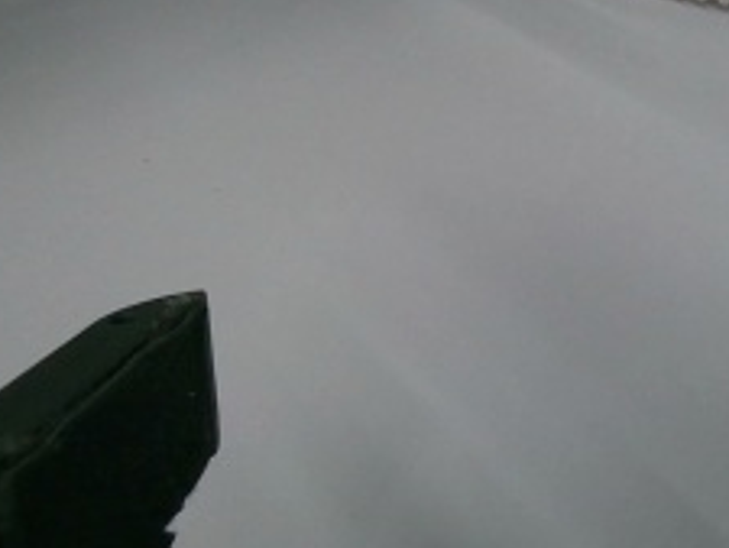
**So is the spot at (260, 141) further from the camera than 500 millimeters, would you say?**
No

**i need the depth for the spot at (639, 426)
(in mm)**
132 millimeters

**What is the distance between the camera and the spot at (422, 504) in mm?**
134 millimeters

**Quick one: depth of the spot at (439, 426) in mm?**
143 millimeters

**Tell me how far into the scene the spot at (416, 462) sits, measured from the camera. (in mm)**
140 millimeters

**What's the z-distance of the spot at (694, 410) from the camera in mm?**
130 millimeters

